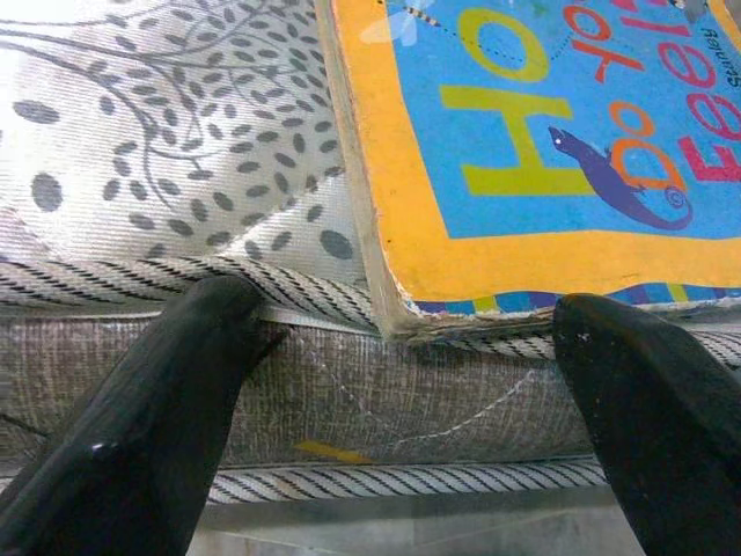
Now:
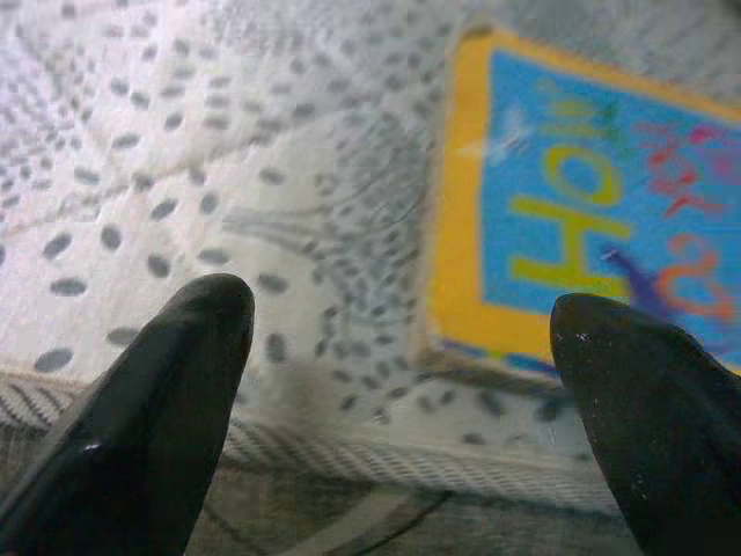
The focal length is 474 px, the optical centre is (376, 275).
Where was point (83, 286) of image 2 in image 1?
out of view
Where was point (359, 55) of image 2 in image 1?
out of view
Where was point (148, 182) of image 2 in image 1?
out of view
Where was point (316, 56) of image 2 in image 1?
out of view
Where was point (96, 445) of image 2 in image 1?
on the gripper
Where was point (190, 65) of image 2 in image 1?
out of view
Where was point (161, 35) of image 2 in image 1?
out of view
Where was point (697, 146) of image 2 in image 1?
out of view
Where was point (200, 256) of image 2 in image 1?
out of view
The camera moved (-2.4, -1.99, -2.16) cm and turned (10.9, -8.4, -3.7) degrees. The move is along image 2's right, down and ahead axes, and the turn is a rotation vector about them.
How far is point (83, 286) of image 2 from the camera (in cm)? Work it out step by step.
In image 1: out of view, so can't triangulate
Depth by eye ≈ 12.5 cm
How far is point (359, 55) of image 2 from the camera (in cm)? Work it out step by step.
In image 1: out of view, so can't triangulate
Depth by eye ≈ 20.1 cm
